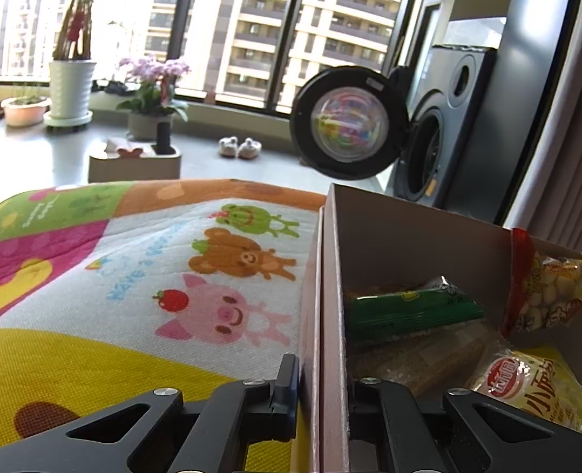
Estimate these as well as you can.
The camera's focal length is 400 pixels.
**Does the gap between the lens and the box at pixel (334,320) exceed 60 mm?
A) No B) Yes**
B

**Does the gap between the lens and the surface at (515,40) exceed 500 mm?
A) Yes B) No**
A

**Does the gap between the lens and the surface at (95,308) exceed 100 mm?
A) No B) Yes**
B

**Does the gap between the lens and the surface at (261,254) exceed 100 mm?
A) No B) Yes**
B

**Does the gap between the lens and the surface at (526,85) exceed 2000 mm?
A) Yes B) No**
B

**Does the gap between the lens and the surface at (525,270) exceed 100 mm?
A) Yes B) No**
A

